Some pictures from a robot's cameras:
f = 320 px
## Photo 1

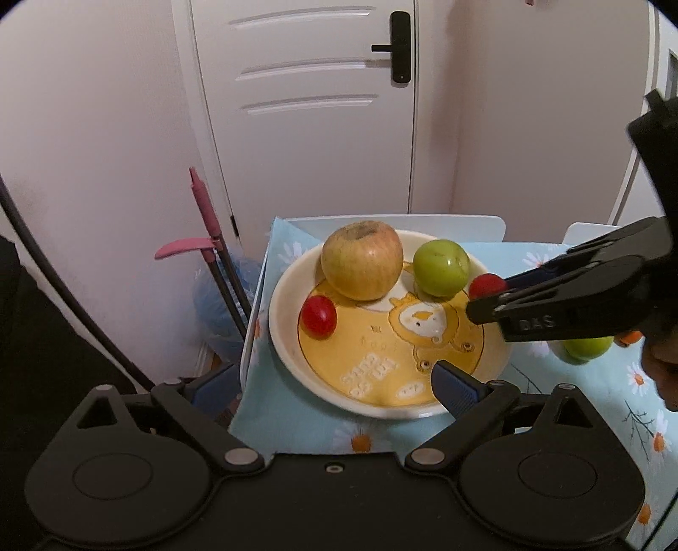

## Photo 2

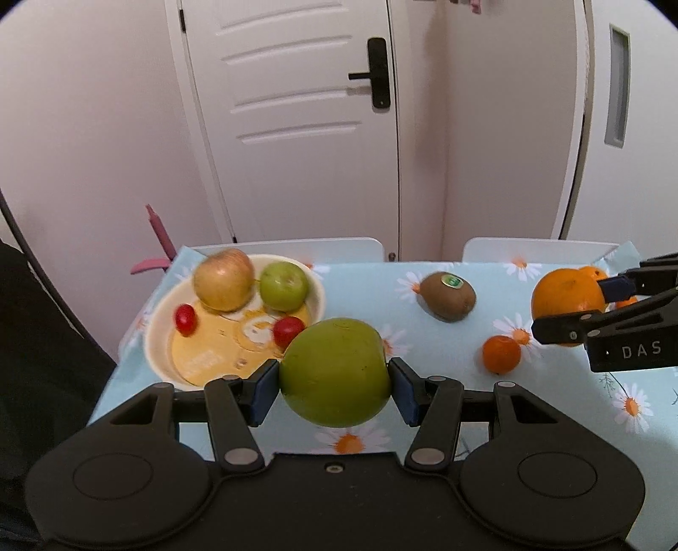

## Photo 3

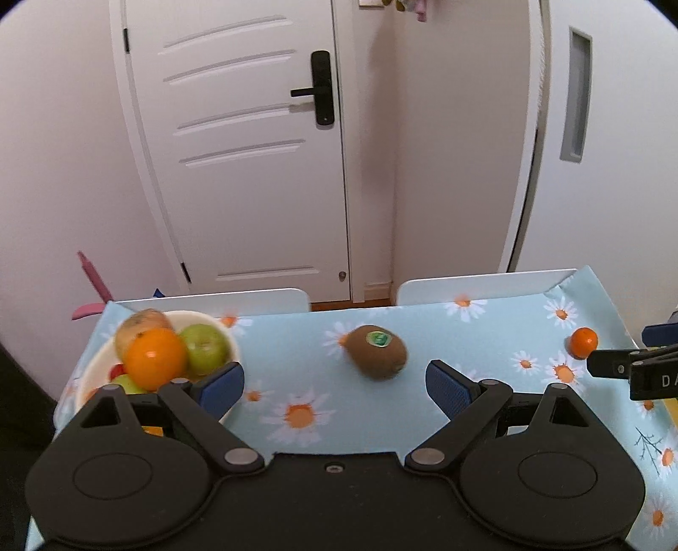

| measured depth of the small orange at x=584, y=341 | 10.9 in. |
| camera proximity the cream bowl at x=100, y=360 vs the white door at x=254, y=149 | The cream bowl. |
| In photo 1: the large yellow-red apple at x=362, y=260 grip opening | 2.7 in. |
